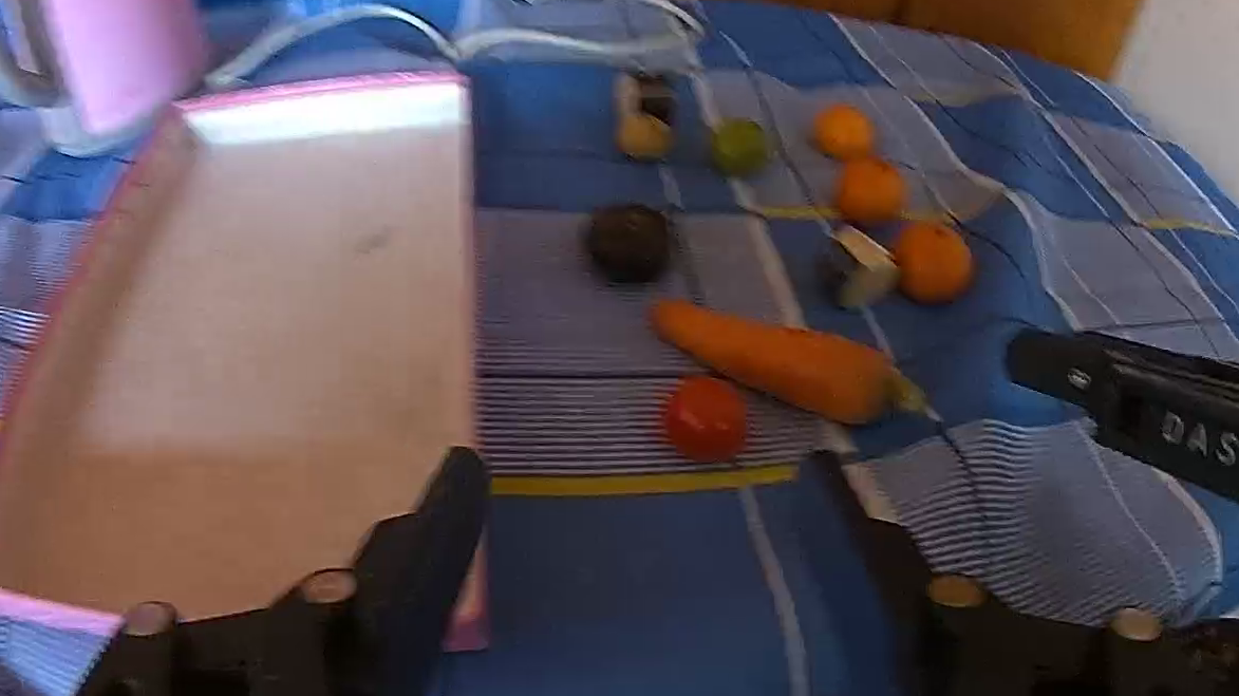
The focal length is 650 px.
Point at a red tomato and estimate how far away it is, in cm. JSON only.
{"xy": [706, 409], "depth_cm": 20.6}
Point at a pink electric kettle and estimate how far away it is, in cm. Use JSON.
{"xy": [130, 46], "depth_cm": 30.0}
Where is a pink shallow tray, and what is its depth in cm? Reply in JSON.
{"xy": [248, 380], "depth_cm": 21.2}
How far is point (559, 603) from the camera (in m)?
0.172
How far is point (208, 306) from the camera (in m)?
0.236
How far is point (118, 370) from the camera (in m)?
0.203
